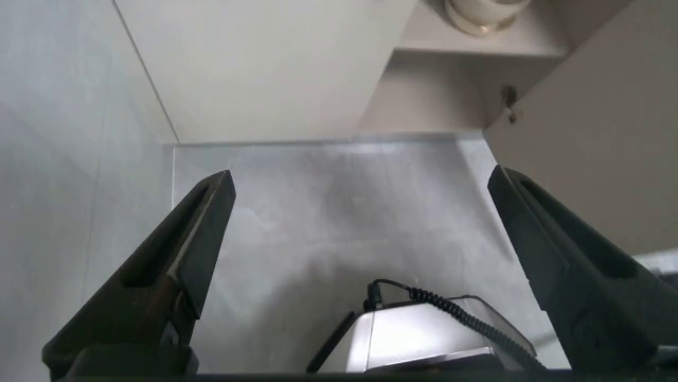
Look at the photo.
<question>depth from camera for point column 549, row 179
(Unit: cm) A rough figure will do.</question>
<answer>79 centimetres</answer>
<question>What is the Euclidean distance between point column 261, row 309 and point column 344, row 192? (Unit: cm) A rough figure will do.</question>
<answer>37 centimetres</answer>
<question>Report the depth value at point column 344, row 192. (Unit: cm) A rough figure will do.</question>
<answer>95 centimetres</answer>
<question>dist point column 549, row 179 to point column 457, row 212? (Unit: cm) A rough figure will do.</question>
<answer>27 centimetres</answer>
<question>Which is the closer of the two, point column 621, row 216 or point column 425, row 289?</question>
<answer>point column 621, row 216</answer>
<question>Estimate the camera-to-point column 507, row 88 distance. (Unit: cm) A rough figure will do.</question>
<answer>86 centimetres</answer>
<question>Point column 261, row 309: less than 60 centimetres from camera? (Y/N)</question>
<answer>N</answer>
